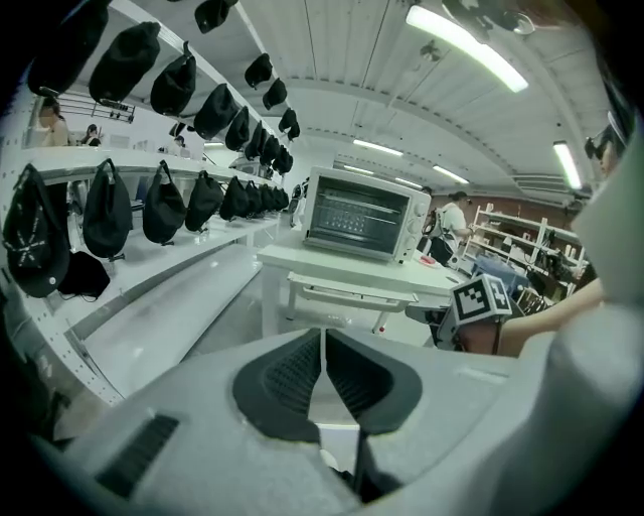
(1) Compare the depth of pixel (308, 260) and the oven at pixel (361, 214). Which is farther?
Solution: The oven at pixel (361, 214)
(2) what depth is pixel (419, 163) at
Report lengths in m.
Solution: Approx. 3.551 m
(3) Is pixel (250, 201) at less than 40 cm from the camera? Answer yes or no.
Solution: No
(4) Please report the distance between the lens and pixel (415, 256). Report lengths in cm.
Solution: Approx. 69.7 cm
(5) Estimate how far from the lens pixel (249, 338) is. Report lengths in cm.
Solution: Approx. 92.6 cm
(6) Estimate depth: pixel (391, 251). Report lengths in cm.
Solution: Approx. 53.5 cm
